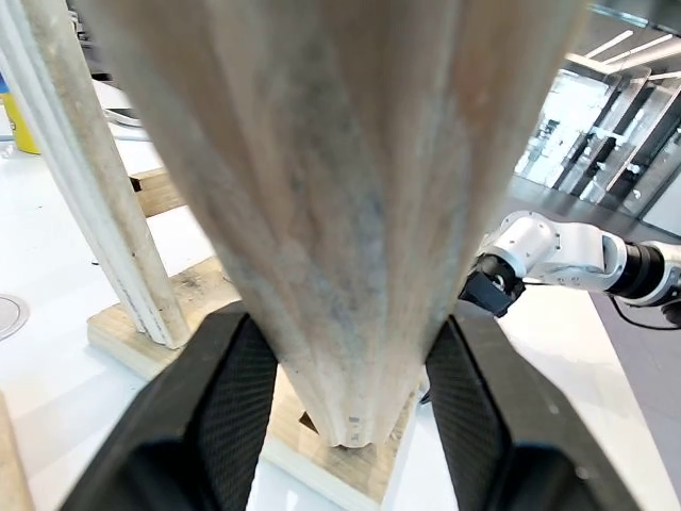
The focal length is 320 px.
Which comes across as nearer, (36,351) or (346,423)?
(346,423)

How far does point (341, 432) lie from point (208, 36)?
0.12 metres

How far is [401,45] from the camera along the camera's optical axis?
0.03 metres

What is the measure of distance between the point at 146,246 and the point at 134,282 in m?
0.03

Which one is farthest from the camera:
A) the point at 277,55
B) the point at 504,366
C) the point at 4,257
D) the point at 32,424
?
the point at 4,257

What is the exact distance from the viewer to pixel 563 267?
325mm

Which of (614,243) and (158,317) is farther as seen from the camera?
(614,243)

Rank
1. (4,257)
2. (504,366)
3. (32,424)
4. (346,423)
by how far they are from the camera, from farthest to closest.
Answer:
(4,257)
(32,424)
(346,423)
(504,366)

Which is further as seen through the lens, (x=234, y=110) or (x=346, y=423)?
(x=346, y=423)

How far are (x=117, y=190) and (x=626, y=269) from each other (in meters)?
0.43

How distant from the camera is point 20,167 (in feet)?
1.41

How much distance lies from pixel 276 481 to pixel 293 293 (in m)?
0.20

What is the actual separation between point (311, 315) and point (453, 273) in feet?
0.10

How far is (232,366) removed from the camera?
2.46 inches

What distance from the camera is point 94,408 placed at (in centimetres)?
21.6

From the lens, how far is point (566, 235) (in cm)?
32.9

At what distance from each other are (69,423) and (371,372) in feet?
0.76

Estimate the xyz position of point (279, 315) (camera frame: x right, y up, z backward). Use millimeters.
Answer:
(-14, -8, -68)

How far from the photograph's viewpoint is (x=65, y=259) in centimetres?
31.8

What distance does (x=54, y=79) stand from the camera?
0.12 meters

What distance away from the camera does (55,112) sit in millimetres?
126

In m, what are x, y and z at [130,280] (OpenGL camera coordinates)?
(-0.128, -0.001, -0.191)

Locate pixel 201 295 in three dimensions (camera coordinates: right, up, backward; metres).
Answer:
(-0.125, -0.015, -0.277)
